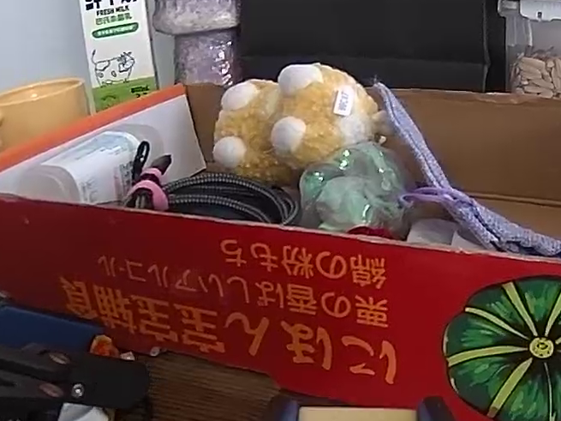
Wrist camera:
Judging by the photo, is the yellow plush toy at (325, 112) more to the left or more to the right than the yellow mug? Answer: right
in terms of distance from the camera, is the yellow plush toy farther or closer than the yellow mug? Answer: closer
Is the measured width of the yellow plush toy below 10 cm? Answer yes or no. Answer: yes
